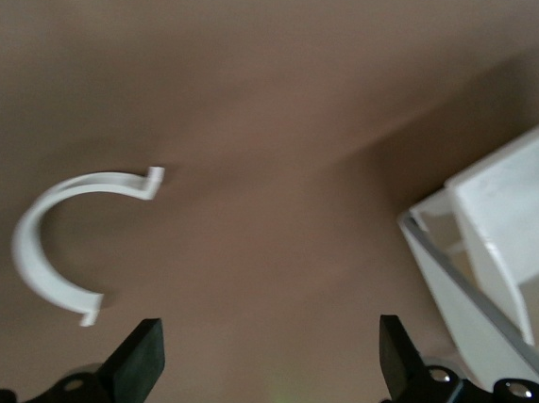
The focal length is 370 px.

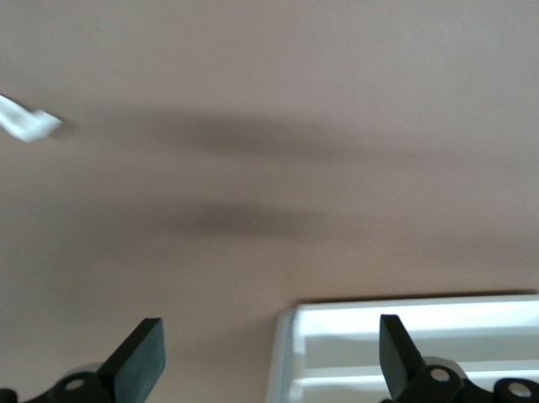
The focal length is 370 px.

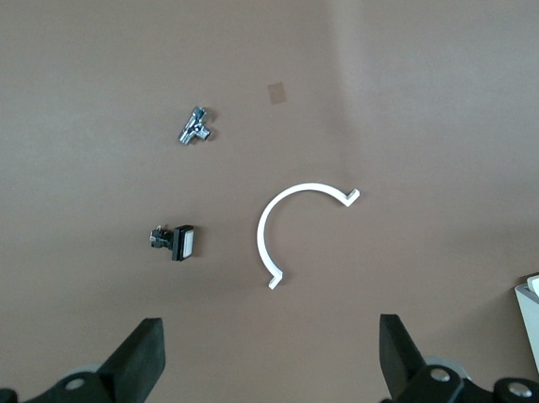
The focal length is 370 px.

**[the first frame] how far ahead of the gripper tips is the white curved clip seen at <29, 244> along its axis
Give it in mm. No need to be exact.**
192 mm

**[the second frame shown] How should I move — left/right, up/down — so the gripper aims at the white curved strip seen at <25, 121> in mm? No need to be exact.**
left 237 mm / up 106 mm

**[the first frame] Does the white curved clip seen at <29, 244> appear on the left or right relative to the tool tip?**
left

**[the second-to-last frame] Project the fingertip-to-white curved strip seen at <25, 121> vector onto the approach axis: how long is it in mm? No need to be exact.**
176 mm

